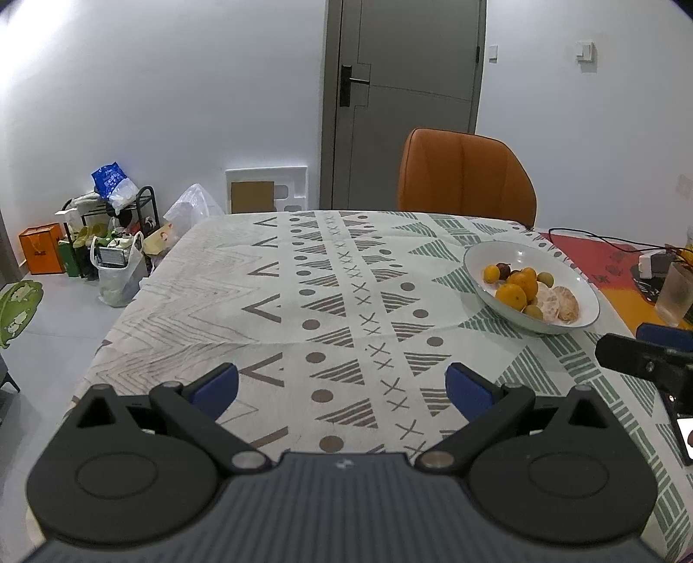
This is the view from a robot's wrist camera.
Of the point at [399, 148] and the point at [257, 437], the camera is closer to the point at [257, 437].
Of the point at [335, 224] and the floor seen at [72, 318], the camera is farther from the floor seen at [72, 318].
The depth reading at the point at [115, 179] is 1.43 m.
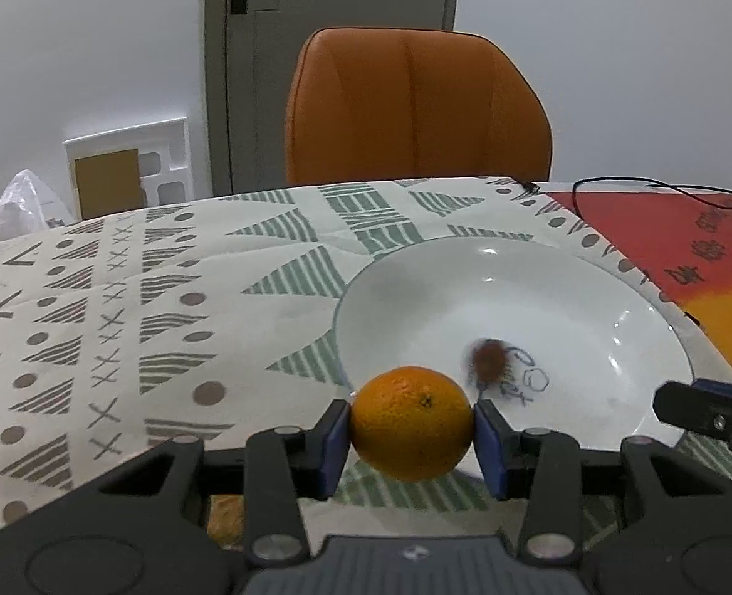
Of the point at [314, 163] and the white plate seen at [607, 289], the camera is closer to the white plate seen at [607, 289].
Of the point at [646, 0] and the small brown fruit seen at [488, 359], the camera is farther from the point at [646, 0].
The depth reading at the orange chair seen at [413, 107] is 0.75 m.
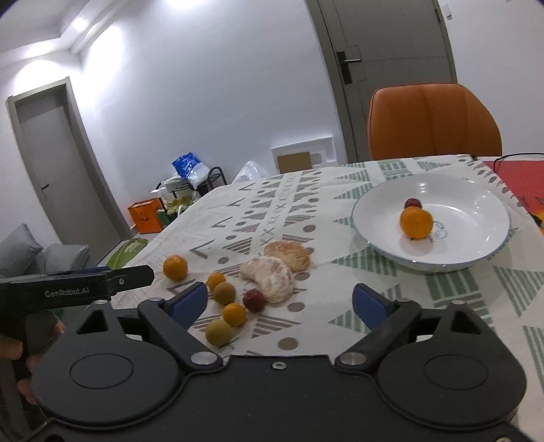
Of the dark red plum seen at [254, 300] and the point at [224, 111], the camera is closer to the dark red plum seen at [254, 300].
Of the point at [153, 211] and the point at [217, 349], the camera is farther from the point at [153, 211].
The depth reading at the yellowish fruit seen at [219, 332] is 0.23 m.
